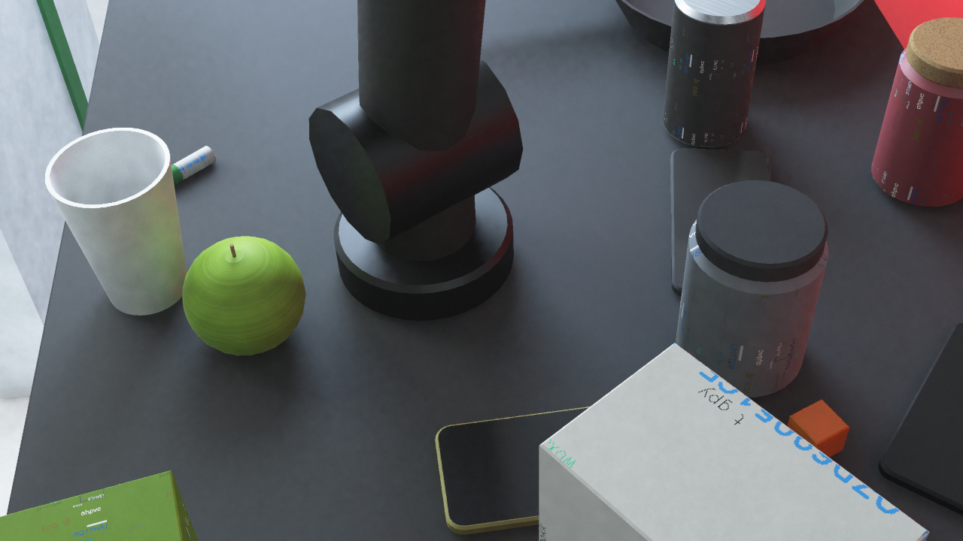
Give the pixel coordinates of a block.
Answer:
[820, 427]

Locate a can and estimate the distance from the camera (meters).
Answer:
(711,70), 0.879 meters

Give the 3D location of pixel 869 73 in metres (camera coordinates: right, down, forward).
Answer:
(0.325, -0.166, 0.998)

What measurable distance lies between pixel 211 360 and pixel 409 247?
6.03 inches

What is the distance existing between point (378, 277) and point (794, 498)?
0.48 metres

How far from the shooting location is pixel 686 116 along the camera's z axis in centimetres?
91.8

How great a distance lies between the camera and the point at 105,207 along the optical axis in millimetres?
743

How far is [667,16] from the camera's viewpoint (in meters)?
1.06

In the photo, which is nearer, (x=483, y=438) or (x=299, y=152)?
(x=483, y=438)

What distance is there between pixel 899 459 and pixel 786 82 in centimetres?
38.8

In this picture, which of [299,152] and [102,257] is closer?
[102,257]

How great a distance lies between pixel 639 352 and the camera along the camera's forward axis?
79.3 cm

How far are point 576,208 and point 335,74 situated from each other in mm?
265

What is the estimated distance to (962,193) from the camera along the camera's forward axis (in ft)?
2.87

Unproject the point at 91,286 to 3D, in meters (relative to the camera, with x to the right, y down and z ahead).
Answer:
(-0.280, 0.012, 0.853)

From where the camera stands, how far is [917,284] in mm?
827

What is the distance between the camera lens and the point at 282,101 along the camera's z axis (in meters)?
1.00

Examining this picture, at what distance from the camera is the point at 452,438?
73.8 centimetres

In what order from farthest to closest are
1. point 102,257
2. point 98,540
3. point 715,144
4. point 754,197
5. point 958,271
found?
1. point 715,144
2. point 958,271
3. point 102,257
4. point 754,197
5. point 98,540
